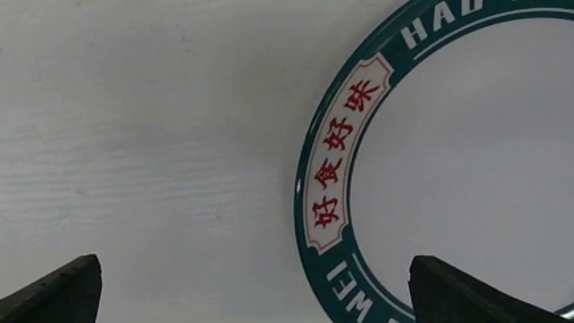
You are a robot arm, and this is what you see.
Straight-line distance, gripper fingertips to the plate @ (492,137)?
13.7cm
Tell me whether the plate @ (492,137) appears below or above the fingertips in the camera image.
above
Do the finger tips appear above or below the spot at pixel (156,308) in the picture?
above
